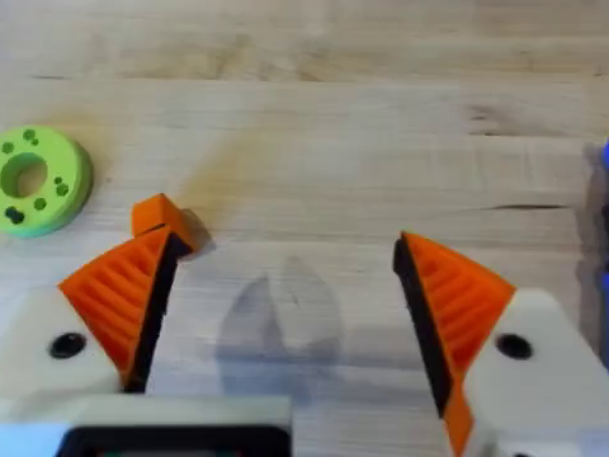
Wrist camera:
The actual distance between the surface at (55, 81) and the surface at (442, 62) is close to 0.333 m.
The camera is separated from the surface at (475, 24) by 0.404 m.
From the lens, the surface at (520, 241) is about 0.355 m away.
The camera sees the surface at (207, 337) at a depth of 0.338 m.
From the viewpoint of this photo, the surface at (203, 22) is 0.407 m away.
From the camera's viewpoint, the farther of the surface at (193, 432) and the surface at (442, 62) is the surface at (442, 62).
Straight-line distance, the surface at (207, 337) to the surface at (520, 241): 0.243 m.
